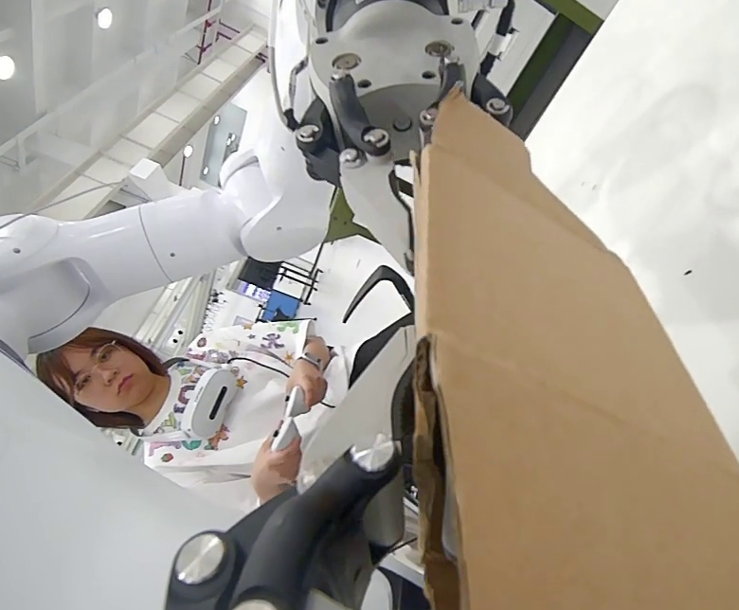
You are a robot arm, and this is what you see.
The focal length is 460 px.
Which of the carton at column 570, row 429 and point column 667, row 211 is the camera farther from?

As for the carton at column 570, row 429 and point column 667, row 211, the farther away is point column 667, row 211.

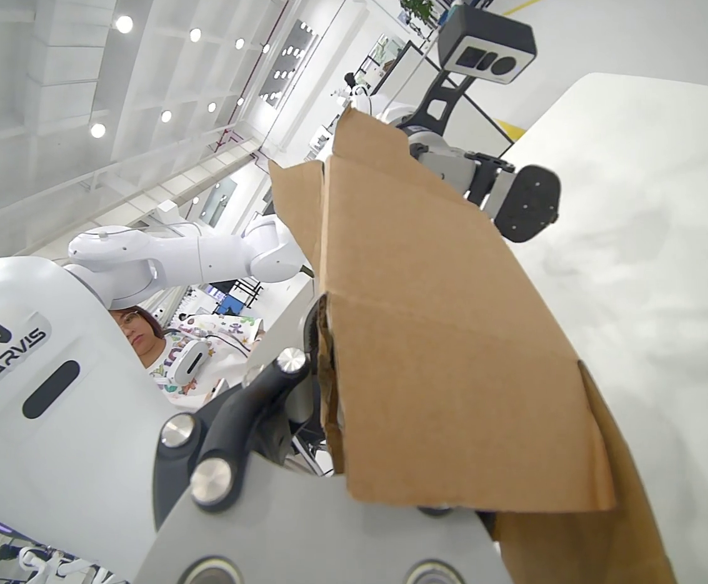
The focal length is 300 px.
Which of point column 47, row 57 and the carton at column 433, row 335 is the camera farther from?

As for point column 47, row 57 and the carton at column 433, row 335, the farther away is point column 47, row 57.

